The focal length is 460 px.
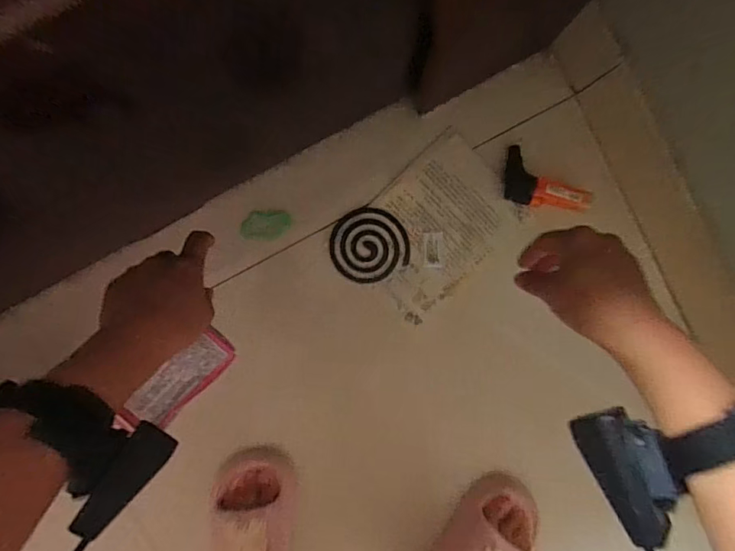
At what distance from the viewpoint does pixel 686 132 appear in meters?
0.68

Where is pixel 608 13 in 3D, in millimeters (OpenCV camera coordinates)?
(394, -429, 752)

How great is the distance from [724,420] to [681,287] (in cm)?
45.1

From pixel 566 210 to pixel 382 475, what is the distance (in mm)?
602

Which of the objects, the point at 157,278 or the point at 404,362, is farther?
the point at 404,362

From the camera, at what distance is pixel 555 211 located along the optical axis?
567 mm

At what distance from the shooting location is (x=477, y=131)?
1.906ft

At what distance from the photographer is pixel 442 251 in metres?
0.60

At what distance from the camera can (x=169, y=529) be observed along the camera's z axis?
0.68 meters

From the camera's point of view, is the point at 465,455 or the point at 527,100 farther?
the point at 465,455

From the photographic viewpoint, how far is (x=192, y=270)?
0.36 metres

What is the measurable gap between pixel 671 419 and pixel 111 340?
0.36 metres

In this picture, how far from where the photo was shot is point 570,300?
306 millimetres

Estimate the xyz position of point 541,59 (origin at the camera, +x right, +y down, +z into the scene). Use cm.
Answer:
(20.9, -26.0, 55.3)

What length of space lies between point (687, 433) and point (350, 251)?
1.380ft

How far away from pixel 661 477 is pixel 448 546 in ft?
1.49

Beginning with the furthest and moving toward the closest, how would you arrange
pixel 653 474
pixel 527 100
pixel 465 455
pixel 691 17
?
1. pixel 465 455
2. pixel 691 17
3. pixel 527 100
4. pixel 653 474

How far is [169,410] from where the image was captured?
37.3 cm

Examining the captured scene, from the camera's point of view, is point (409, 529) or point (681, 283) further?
point (409, 529)

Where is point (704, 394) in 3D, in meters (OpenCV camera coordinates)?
(0.169, 0.060, 0.231)

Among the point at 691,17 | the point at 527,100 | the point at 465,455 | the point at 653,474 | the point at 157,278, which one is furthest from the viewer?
the point at 465,455

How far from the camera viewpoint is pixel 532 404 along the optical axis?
762 mm

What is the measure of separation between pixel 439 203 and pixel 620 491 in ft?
1.32
